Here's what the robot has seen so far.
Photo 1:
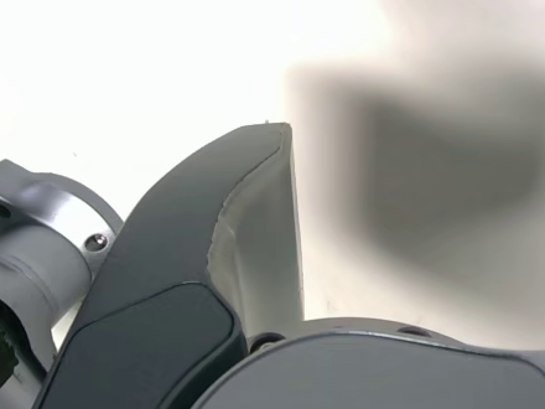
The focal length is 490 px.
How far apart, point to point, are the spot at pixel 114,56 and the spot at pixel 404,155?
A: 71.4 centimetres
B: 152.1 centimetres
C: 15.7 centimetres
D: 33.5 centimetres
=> C
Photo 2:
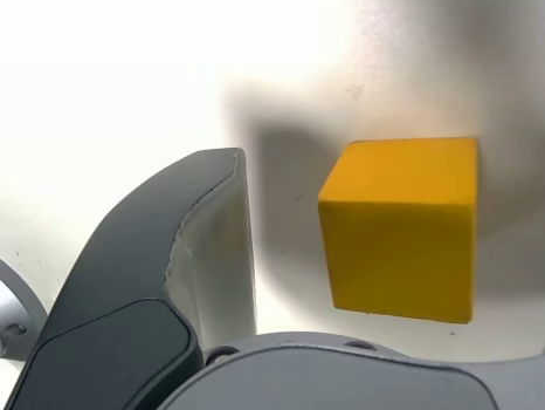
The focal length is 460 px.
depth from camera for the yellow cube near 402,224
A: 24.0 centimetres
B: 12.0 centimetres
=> B
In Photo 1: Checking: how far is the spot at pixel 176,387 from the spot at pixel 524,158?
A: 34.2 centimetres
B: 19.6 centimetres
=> B
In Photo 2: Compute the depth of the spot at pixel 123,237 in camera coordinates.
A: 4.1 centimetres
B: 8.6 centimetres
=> B
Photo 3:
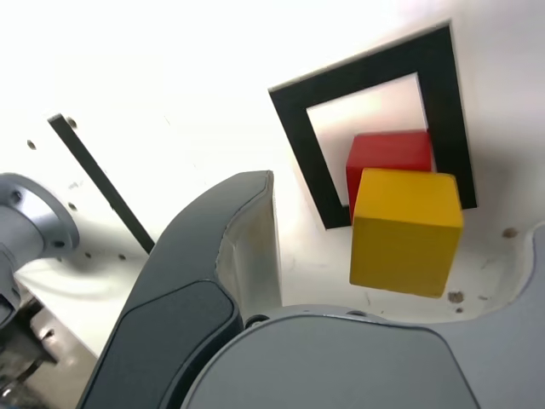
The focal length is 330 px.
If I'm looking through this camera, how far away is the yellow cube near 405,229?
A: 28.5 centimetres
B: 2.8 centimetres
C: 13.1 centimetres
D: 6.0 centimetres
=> C
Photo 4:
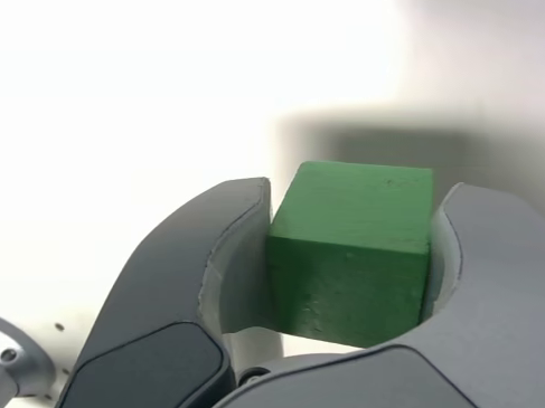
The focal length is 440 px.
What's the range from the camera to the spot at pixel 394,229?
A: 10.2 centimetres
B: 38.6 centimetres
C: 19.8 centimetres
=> A
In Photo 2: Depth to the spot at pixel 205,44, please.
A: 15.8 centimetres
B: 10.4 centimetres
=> A
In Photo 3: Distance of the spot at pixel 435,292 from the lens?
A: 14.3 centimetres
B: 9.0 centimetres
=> A
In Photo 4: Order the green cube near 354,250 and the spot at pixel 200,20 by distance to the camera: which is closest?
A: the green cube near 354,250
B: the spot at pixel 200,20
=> A
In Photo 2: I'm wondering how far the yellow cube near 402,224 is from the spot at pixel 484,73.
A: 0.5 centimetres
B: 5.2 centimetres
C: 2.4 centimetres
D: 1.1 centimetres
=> B
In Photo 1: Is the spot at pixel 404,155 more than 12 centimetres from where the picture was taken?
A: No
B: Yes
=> B
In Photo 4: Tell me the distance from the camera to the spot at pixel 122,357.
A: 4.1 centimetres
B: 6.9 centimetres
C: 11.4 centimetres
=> B
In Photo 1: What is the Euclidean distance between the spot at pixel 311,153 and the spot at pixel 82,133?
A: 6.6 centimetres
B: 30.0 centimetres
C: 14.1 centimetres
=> C
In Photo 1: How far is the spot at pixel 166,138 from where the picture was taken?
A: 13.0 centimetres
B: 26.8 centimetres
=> B
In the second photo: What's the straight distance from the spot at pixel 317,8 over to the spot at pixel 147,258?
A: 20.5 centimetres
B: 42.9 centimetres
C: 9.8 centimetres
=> C
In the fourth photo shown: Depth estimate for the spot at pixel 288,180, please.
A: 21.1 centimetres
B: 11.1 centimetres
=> A
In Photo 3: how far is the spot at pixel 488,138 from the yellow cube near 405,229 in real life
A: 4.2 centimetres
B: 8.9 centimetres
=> B
